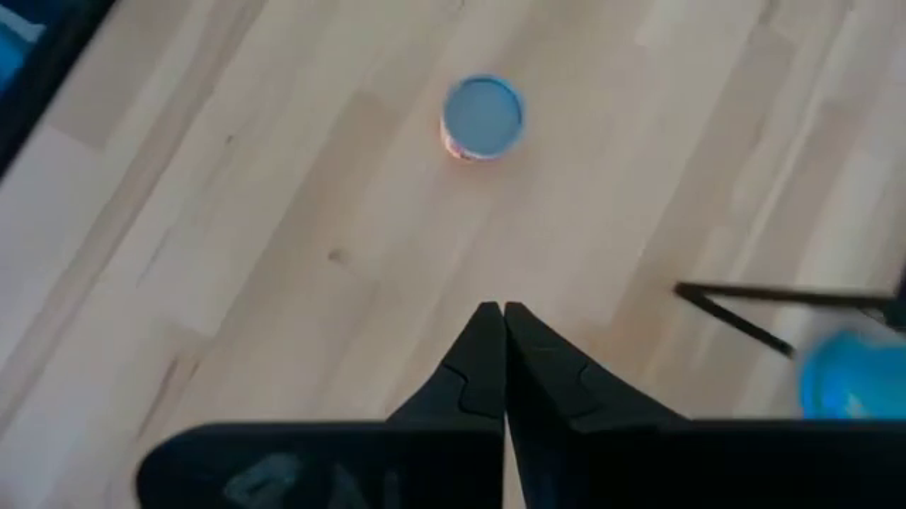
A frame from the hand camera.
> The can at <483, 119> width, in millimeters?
63
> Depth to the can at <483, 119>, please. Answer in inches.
14.3
